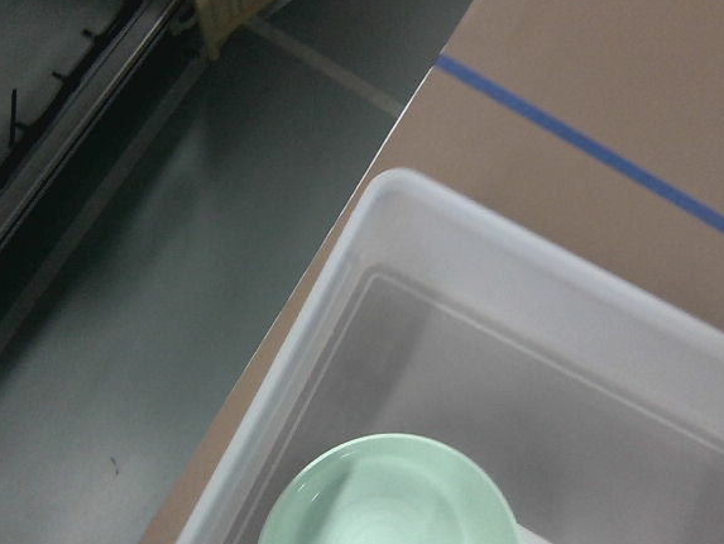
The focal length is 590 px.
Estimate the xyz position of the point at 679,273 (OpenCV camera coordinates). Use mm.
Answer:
(183, 1, 339)

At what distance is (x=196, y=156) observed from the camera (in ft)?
3.464

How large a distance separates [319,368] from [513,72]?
212 mm

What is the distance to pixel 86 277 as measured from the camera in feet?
3.272

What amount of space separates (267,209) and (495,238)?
2.749ft

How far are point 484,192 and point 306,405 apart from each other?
0.514 ft

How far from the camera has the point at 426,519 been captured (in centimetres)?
30.0

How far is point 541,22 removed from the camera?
0.368 metres

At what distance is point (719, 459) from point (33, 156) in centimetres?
102.6

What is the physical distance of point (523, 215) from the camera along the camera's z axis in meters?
0.340

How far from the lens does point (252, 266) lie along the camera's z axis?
1022mm

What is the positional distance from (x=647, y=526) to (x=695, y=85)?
263 millimetres

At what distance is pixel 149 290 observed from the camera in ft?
3.286

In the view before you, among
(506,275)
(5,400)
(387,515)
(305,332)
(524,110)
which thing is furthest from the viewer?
(5,400)

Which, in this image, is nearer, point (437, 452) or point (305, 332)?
point (305, 332)

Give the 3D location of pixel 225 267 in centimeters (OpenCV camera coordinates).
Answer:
(-23.6, -0.8, 101.8)

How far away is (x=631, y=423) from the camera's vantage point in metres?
0.318

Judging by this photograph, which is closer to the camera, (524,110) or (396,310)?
(396,310)

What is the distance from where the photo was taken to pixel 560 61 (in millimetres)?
362

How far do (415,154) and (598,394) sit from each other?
0.168 meters

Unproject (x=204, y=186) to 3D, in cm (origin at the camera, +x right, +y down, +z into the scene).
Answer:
(-28.0, -15.1, 104.5)

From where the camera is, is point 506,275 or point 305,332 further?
point 506,275

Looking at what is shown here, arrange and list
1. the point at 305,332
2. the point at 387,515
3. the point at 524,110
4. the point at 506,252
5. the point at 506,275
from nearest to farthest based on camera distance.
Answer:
the point at 305,332 → the point at 506,252 → the point at 506,275 → the point at 387,515 → the point at 524,110
